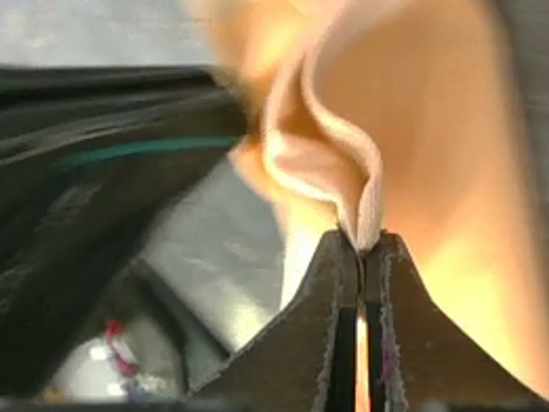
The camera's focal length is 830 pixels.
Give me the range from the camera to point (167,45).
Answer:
30.2 centimeters
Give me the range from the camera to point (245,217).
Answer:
30.2 centimeters
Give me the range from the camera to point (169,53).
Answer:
30.3 centimeters
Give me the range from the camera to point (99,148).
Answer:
16.1 centimeters
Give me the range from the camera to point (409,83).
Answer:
15.9 centimeters
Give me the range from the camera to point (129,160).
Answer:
16.6 centimeters
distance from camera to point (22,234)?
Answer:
16.1 centimeters
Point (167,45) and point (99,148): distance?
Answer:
14.8 centimeters
